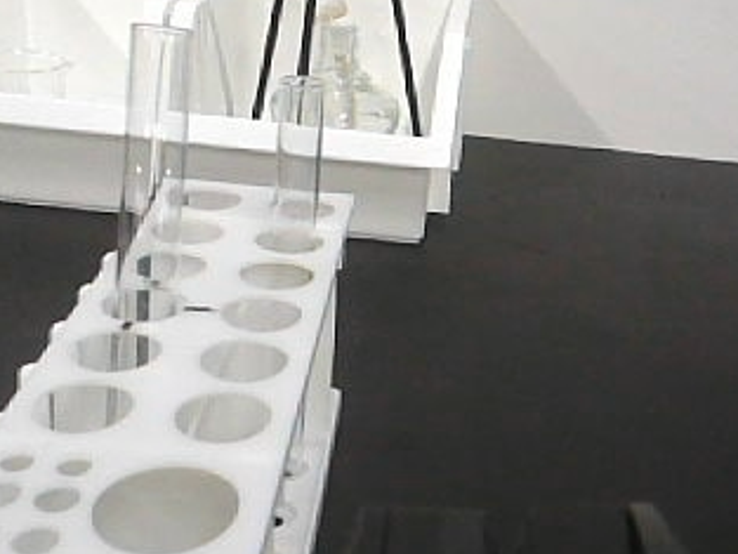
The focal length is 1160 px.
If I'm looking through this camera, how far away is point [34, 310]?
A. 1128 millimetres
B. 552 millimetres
B.
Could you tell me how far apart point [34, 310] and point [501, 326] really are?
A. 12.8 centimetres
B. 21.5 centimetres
B.
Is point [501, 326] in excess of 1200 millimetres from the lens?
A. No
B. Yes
A.
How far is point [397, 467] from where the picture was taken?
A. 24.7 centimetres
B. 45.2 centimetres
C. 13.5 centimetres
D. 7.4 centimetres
B.
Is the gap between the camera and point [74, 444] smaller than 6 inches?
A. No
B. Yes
A.
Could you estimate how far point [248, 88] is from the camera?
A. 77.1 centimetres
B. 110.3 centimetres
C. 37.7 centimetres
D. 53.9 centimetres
A.
